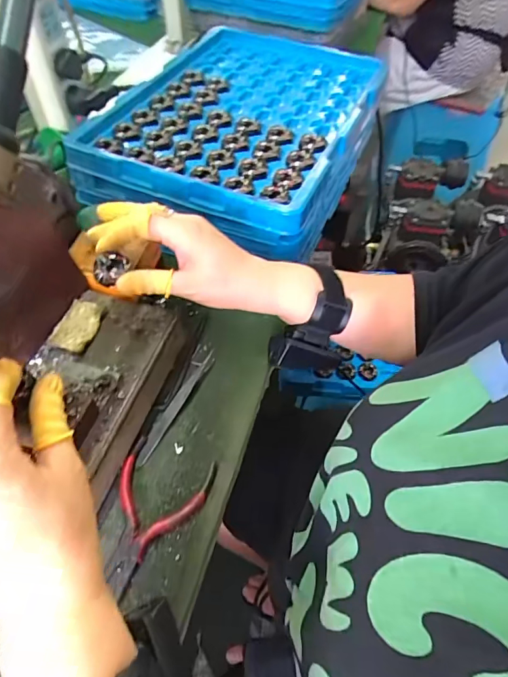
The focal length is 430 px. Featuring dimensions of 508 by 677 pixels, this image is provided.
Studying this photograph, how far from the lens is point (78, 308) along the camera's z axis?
1.236ft

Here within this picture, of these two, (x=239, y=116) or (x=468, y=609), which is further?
(x=239, y=116)

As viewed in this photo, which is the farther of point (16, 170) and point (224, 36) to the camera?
point (224, 36)

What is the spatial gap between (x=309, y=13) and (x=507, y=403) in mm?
860

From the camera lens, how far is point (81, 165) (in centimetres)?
46.3

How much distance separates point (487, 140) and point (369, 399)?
1.461 m

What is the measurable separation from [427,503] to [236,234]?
31.3cm

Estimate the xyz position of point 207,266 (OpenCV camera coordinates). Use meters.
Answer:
(-0.037, -0.058, 0.345)

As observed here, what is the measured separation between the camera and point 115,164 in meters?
0.446

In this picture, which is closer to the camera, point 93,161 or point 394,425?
point 394,425

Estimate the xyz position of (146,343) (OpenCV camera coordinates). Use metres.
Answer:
(-0.091, 0.005, 0.363)

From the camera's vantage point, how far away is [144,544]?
0.300 meters

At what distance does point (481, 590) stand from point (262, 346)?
278mm

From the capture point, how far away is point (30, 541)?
202 millimetres

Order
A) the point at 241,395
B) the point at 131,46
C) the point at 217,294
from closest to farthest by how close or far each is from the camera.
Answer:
the point at 217,294, the point at 241,395, the point at 131,46

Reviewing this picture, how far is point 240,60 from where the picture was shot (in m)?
0.627

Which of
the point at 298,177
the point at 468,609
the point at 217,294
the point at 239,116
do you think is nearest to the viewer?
the point at 468,609

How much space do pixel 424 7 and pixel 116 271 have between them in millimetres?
1291

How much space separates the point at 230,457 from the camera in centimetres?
35.5

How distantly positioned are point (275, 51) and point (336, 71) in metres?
0.096

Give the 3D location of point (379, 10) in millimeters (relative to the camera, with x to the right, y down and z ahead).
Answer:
(299, -779, 1048)

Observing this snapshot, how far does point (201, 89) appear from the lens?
56.2 centimetres

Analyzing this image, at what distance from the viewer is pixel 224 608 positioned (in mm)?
949
